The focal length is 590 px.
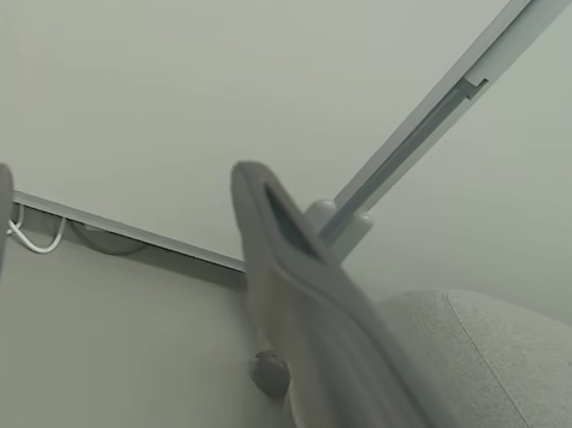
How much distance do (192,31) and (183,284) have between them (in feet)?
1.47

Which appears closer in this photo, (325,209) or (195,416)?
(195,416)

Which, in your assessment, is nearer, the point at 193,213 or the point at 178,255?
the point at 193,213

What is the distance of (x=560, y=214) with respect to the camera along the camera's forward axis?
1.11 m

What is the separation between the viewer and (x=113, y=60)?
0.68 meters

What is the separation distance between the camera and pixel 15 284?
29.36 inches

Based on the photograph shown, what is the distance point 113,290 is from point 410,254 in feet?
1.68

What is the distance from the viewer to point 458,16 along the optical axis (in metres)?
0.79

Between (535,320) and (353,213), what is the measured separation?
1.040 ft

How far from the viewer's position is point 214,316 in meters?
0.97

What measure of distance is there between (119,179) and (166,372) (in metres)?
0.27

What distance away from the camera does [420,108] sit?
877mm

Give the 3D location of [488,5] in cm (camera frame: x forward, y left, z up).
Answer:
(79.3, -25.3, 26.7)

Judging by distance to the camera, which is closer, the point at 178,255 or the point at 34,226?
the point at 34,226

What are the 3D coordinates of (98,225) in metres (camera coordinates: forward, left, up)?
(0.841, 0.272, -0.020)

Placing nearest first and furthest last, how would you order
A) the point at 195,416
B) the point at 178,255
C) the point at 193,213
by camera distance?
1. the point at 195,416
2. the point at 193,213
3. the point at 178,255

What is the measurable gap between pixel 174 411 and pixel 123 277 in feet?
0.71

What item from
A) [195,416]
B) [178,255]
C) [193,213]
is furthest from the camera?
[178,255]

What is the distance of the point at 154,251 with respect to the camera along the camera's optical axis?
0.98 metres

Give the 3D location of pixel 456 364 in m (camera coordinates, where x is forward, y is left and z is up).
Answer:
(0.628, -0.156, -0.140)

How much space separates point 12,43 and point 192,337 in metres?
0.50

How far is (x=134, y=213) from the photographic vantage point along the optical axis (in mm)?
848

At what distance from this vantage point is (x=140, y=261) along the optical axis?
3.108ft
